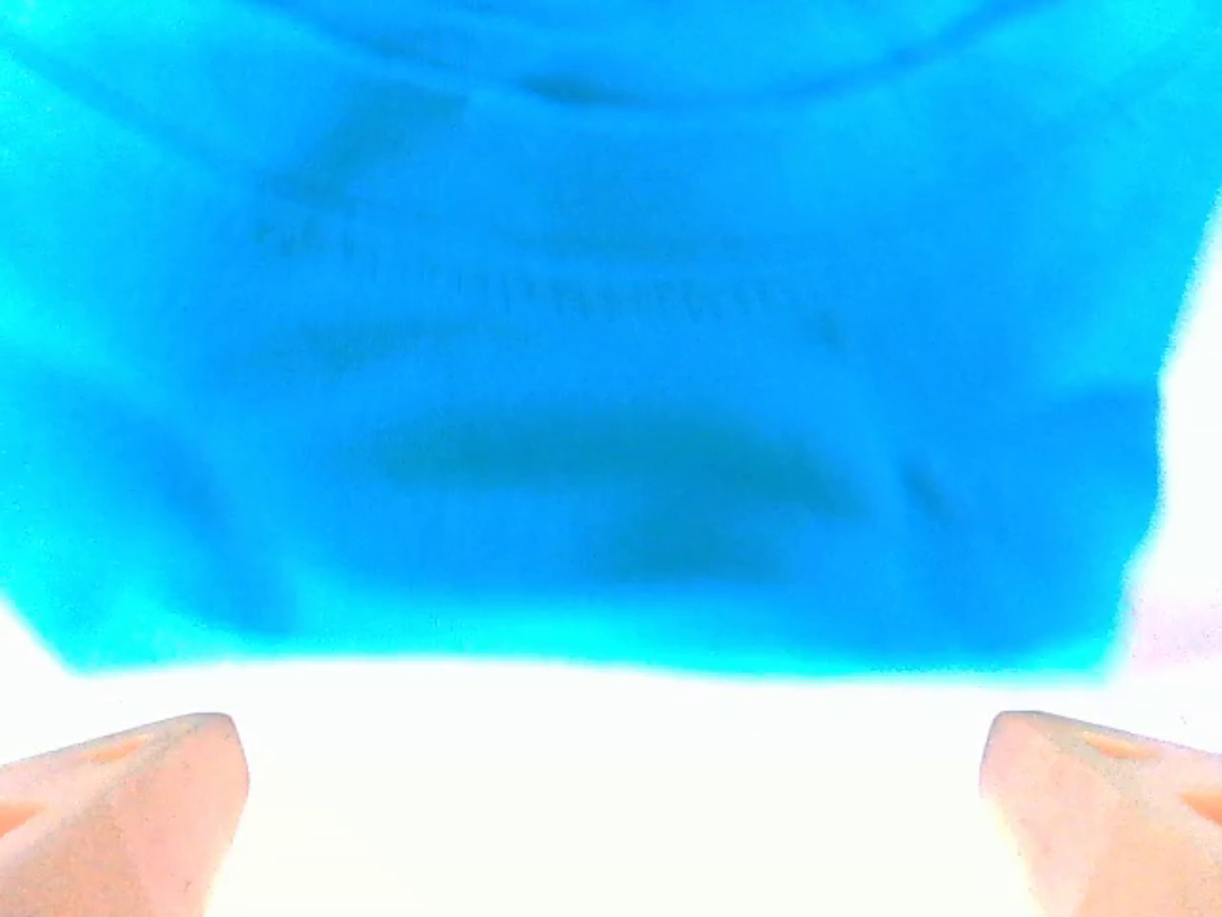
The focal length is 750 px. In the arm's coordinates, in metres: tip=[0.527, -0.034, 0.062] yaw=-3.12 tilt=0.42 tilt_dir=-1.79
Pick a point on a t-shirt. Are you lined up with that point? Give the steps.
T-shirt: pixel (592, 363)
Spot straight below the gripper: (589, 649)
Offset right in the image ≈ 0.000 m
Offset up in the image ≈ 0.051 m
Image right, in the arm's axes = (cos(yaw), sin(yaw)) = (cos(-3.12), sin(-3.12)) = (-1.000, -0.022)
Image up, in the arm's axes = (-sin(yaw), cos(yaw)) = (0.022, -1.000)
Move = offset right × image right + offset up × image up = 0.000 × (-1.000, -0.022) + 0.051 × (0.022, -1.000) = (0.001, -0.051) m
New position = tip + move = (0.527, -0.034) + (0.001, -0.051) = (0.528, -0.085) m
Length of the move = √(0.001² + (-0.051)²) = 0.051 m
Lined up (within 0.02 m)? 0.051 ≥ 0.02, so no
